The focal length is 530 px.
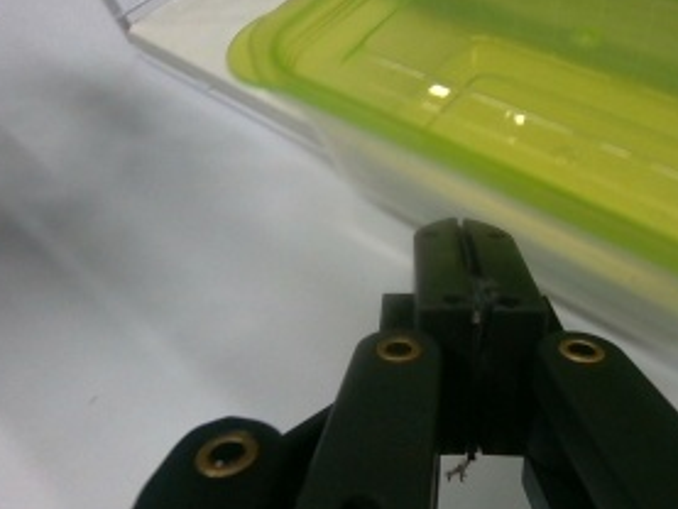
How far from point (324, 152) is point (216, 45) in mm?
76

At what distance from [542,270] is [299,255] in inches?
3.08

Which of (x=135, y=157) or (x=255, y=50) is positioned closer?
(x=255, y=50)

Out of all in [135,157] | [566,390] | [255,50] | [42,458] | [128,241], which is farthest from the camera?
[135,157]

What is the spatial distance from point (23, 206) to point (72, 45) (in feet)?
0.35

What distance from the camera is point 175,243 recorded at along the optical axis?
0.640ft

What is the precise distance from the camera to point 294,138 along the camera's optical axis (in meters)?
0.21

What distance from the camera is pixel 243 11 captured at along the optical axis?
243mm

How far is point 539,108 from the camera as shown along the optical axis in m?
0.17

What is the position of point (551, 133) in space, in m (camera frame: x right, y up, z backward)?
(0.070, 0.040, -0.167)

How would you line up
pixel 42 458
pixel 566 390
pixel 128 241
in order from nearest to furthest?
pixel 566 390, pixel 42 458, pixel 128 241

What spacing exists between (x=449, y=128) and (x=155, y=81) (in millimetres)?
145

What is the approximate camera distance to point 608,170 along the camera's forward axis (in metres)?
0.15

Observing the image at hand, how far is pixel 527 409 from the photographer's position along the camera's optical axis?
78 millimetres

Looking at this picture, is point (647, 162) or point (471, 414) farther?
point (647, 162)

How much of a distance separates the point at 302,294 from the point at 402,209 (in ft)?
0.15

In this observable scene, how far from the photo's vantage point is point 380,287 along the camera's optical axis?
0.550ft

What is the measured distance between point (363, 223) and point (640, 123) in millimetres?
97

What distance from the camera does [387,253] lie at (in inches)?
6.84

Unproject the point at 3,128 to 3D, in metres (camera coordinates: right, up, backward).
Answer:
(-0.146, 0.056, -0.252)

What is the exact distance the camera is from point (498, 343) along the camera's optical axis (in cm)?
7.7

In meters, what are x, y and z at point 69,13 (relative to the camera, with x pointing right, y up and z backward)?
(-0.142, 0.129, -0.299)
